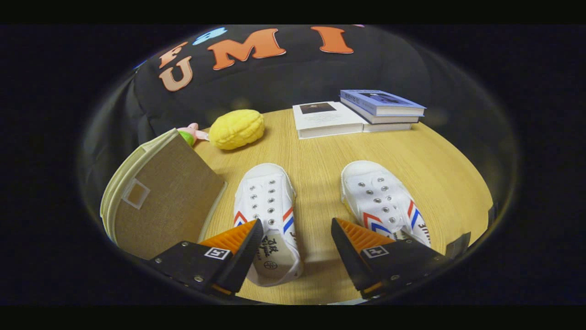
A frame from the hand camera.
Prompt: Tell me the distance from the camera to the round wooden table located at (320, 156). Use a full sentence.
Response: From where the picture was taken, the round wooden table located at (320, 156) is about 30.4 cm away.

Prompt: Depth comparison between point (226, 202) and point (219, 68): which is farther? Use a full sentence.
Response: Between point (226, 202) and point (219, 68), the more distant from the lens is point (219, 68).

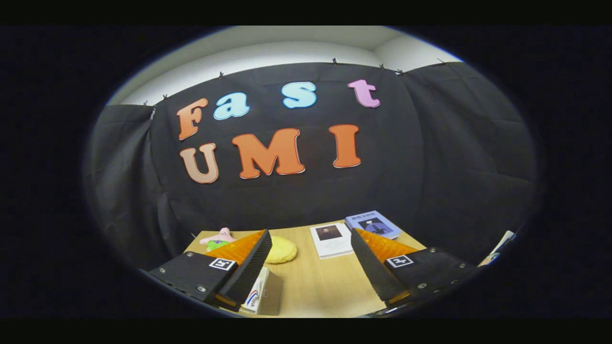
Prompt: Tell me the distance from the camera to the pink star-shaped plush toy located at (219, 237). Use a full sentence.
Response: From where the picture was taken, the pink star-shaped plush toy located at (219, 237) is about 69.7 cm away.

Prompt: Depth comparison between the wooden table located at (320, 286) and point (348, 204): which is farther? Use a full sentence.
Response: Between the wooden table located at (320, 286) and point (348, 204), the more distant from the lens is point (348, 204).

